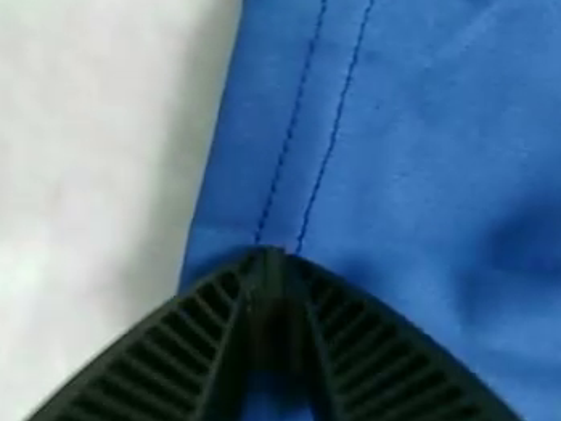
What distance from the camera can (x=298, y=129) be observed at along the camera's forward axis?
0.425 feet

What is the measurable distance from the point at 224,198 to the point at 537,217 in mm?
59

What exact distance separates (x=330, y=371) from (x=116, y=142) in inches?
2.48

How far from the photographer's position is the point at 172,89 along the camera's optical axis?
13.5 cm

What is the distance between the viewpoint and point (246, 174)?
0.13 m

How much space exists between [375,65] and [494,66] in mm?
22

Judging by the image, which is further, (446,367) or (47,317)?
(47,317)

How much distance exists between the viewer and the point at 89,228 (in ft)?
0.46

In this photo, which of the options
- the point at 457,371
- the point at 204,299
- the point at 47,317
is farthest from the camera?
the point at 47,317

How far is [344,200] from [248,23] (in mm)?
36

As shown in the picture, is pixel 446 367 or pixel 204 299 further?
pixel 204 299

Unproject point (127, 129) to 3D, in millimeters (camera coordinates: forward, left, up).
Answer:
(136, 28, 15)

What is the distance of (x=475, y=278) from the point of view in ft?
0.45

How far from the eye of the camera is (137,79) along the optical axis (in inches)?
5.29

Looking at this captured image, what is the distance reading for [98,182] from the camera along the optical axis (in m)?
0.14

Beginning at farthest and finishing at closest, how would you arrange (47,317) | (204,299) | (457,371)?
(47,317)
(204,299)
(457,371)

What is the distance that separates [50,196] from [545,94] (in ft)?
0.31

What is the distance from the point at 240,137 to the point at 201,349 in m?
0.04

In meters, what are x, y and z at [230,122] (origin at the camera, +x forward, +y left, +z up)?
(0.131, 0.009, 0.016)

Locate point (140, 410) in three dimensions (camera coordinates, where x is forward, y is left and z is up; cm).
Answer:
(9.5, 1.8, -2.5)

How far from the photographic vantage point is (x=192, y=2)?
0.430 ft

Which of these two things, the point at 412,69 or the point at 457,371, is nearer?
the point at 457,371

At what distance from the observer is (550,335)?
0.449 ft
